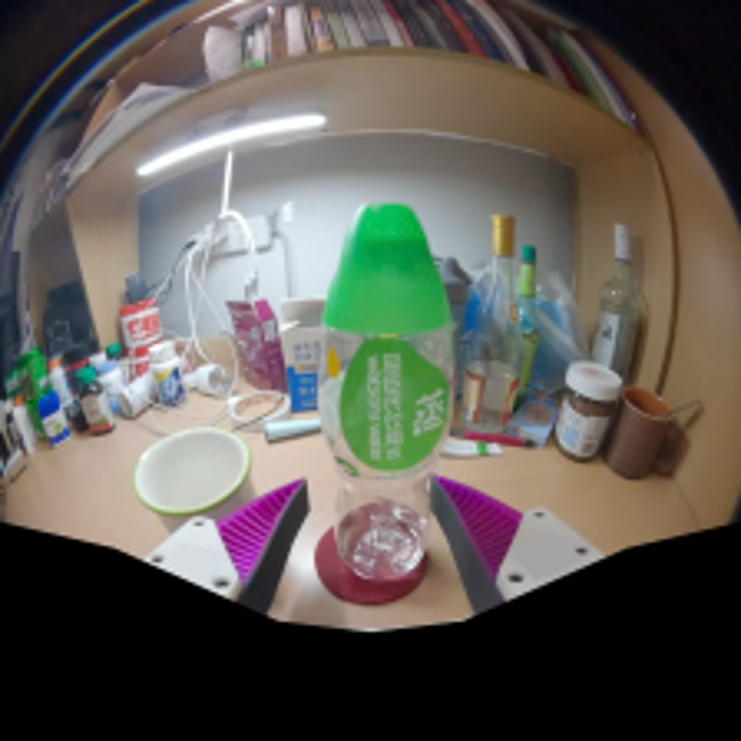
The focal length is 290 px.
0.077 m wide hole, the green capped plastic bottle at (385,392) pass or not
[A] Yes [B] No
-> A
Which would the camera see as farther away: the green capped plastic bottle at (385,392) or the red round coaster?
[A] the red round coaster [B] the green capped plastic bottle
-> A
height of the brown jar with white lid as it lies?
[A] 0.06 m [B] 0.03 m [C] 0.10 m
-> C
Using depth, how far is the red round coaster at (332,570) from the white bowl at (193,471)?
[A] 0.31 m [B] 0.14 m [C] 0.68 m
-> B
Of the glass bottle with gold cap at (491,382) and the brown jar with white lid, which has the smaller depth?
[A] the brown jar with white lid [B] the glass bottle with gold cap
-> A
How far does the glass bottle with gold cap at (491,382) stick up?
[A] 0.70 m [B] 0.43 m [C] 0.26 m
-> C
